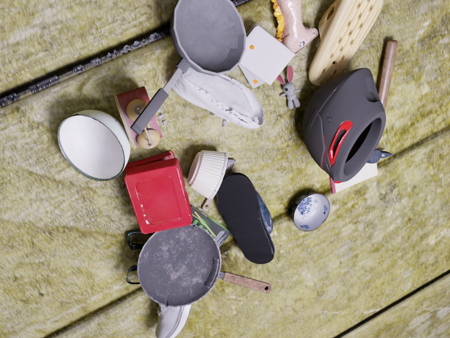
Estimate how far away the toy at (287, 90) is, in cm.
102.4
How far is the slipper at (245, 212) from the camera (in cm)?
110.4
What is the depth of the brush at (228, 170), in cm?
107.0
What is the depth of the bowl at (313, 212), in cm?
117.6
